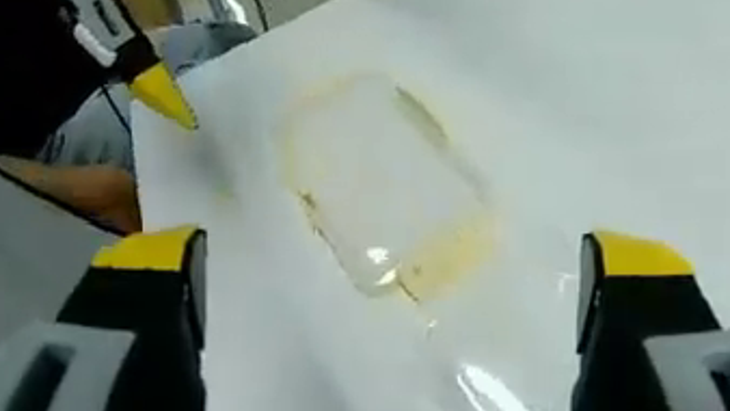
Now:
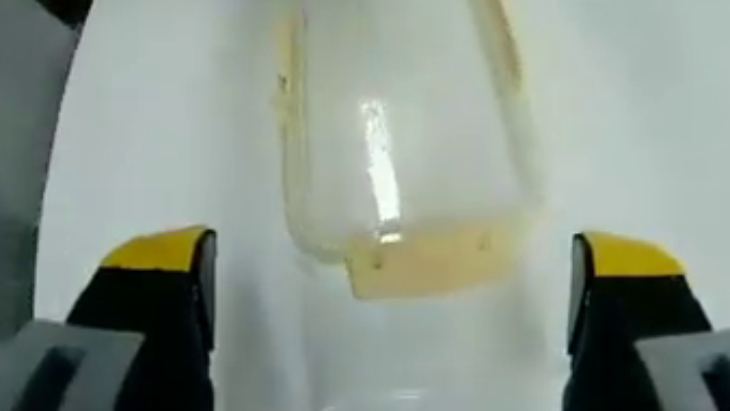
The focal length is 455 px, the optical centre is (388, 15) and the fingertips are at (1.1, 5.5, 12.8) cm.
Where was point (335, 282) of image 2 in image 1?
[397, 297]
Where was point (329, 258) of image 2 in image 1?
[387, 290]
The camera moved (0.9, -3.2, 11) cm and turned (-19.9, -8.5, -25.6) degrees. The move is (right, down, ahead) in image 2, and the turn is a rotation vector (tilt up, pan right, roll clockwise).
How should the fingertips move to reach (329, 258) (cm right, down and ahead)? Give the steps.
Match in image 1: (387, 290)
Lens distortion: too large to triangulate
Depth by eye ≈ 16.2 cm
Right of the camera ≈ -2.4 cm
Down from the camera ≈ 9.7 cm
From the fingertips = (right, down, depth) − fingertips = (-2.4, 9.7, 16.2) − (1.1, 5.5, 12.8) = (-3.5, 4.2, 3.4) cm
Between the fingers? no
